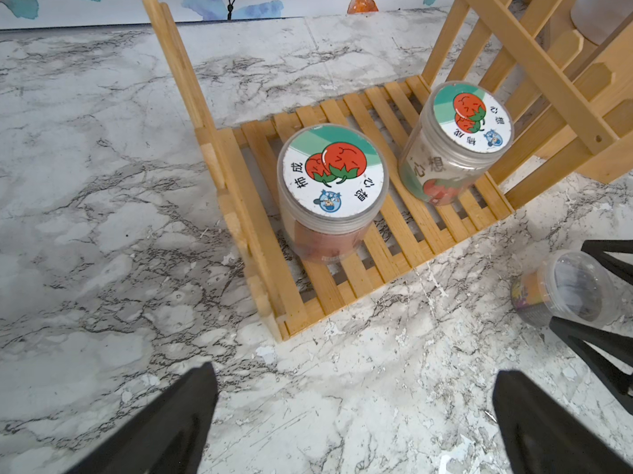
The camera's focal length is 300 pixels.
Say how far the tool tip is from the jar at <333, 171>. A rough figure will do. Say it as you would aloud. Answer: One hundred forty-nine millimetres
